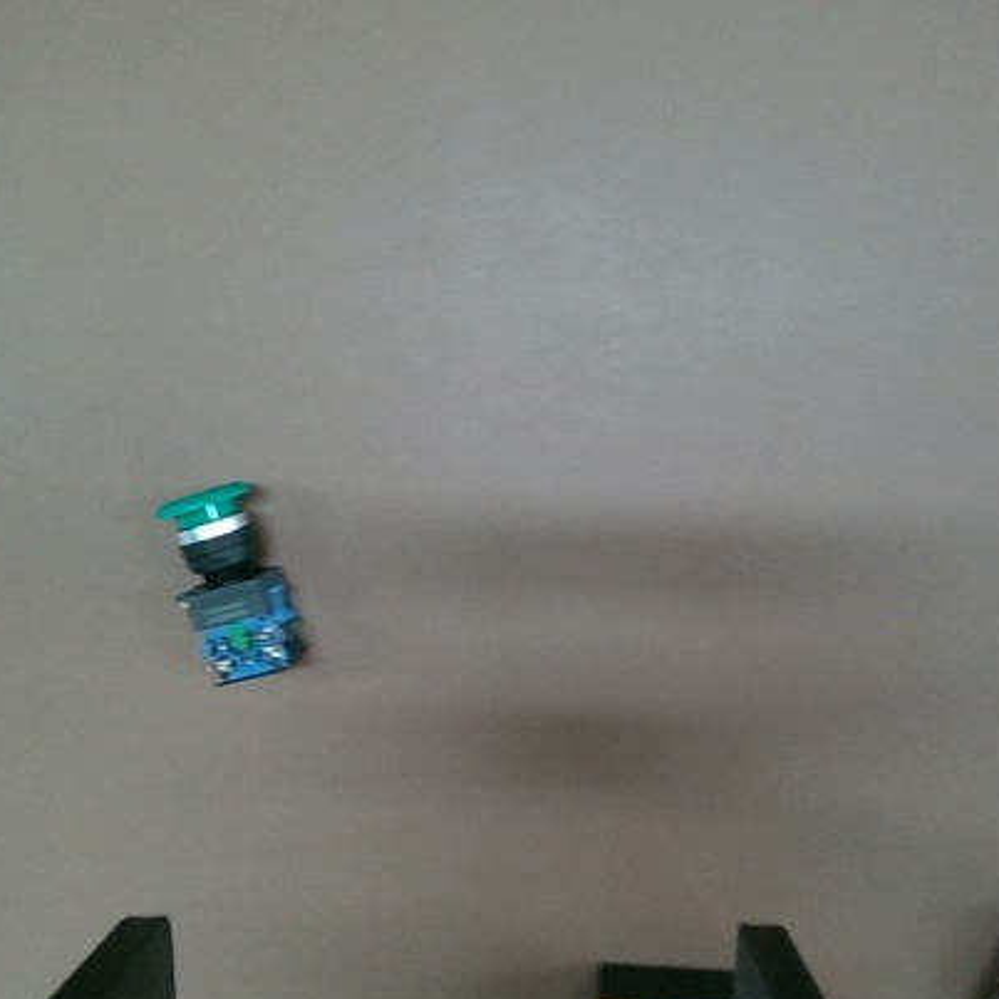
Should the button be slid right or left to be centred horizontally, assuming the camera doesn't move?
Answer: right
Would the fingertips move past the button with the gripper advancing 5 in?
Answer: no
